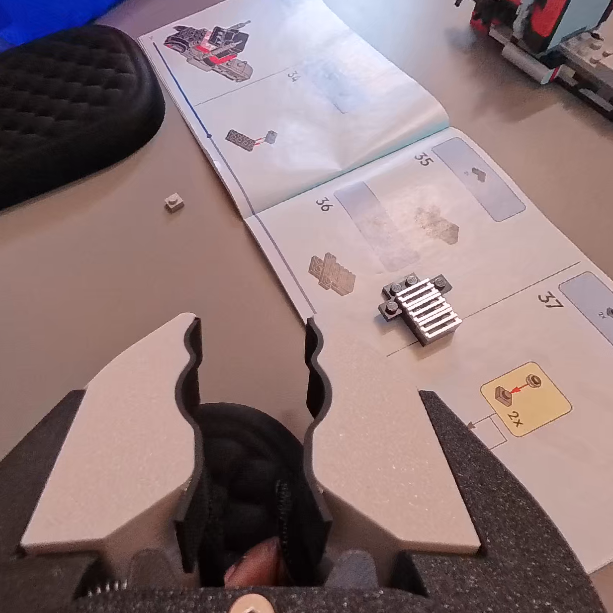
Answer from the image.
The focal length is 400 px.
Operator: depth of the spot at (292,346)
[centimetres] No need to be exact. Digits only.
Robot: 18
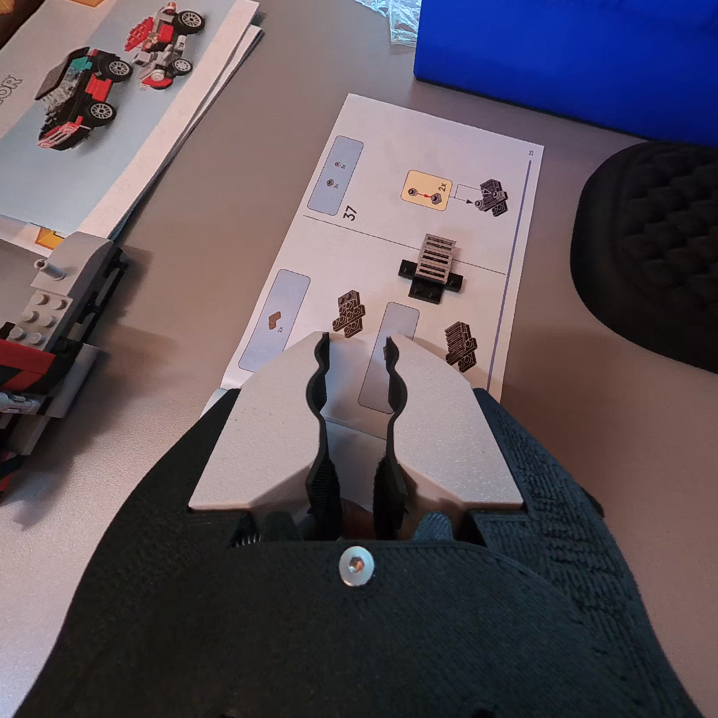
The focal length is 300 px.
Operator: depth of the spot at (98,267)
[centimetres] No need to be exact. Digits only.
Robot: 14
